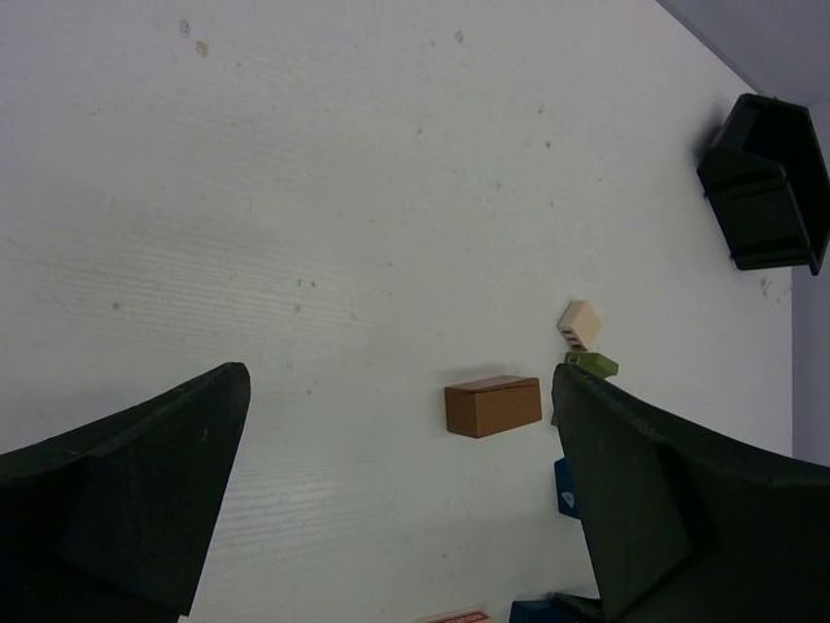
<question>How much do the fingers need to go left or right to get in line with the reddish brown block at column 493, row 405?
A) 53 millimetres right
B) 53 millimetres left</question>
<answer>A</answer>
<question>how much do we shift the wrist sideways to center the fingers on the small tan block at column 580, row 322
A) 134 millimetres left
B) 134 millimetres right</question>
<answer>B</answer>
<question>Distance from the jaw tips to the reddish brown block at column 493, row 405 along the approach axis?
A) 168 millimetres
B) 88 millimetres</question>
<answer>B</answer>
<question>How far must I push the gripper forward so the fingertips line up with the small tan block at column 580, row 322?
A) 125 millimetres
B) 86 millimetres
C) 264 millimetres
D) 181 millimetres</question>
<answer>D</answer>
